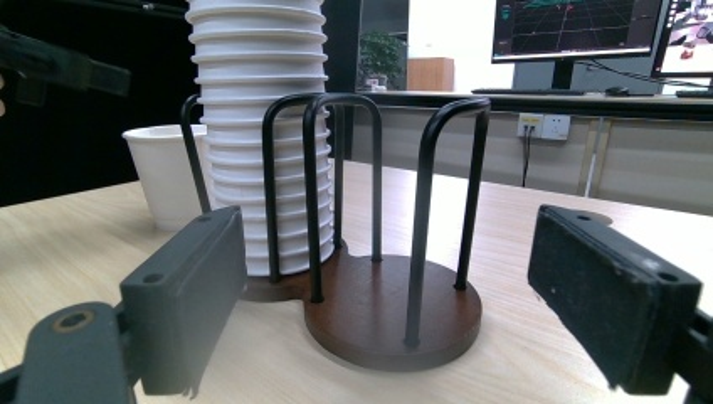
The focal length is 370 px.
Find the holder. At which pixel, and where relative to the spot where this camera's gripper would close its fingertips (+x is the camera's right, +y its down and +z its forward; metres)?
(396, 313), offset (0.014, 0.057, 0.094)

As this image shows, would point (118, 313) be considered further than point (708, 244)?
No

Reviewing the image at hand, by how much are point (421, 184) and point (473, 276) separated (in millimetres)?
148

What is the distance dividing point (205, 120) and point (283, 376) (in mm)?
154

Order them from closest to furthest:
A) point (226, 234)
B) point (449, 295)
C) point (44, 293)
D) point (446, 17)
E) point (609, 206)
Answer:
point (226, 234), point (449, 295), point (44, 293), point (609, 206), point (446, 17)

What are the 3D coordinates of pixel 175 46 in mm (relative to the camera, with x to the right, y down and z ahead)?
(-620, -534, 1250)

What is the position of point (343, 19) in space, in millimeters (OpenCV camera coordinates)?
(-44, -665, 1330)

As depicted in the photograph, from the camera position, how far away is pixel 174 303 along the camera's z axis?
6.4 cm

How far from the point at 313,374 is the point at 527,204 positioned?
348 mm

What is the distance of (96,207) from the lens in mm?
426

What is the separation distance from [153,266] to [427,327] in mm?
157

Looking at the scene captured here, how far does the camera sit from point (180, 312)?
66mm

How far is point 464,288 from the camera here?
22.9 cm

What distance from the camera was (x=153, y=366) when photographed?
0.221 feet

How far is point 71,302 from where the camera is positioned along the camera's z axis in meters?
0.239

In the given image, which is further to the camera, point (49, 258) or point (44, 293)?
point (49, 258)

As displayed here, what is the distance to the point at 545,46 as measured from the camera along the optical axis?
1.589m

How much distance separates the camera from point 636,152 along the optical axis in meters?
1.238
